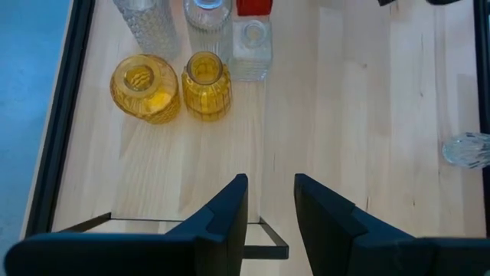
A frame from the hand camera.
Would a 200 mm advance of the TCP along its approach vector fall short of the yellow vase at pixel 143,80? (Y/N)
N.

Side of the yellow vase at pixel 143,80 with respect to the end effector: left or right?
left

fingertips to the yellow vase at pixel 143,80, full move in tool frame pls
Left: 116 mm; up: 28 mm; forward: 159 mm.

